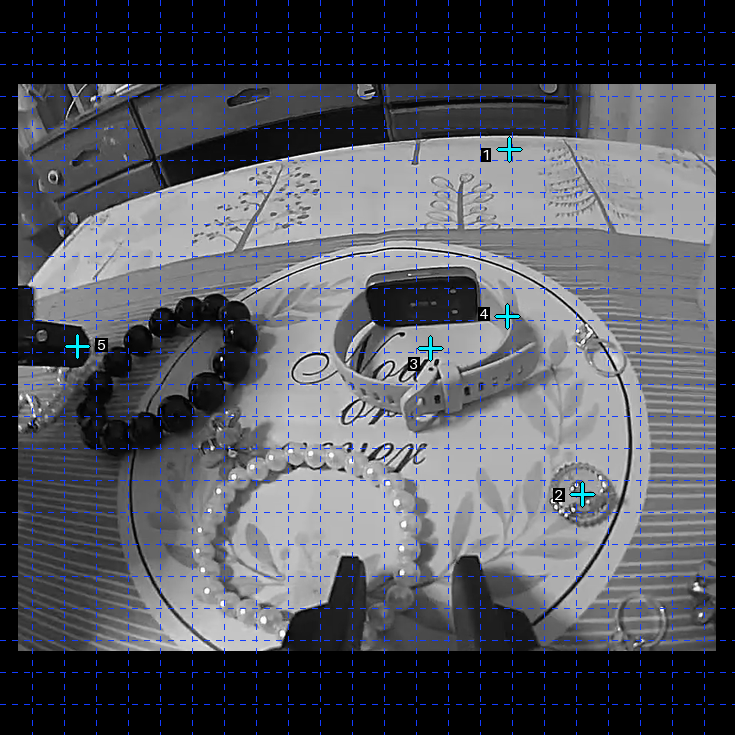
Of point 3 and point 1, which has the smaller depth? Point 3 is closer to the camera.
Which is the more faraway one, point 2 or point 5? That's point 5.
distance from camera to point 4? Around 16.5 cm.
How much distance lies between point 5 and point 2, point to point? The distance is about 20.9 cm.
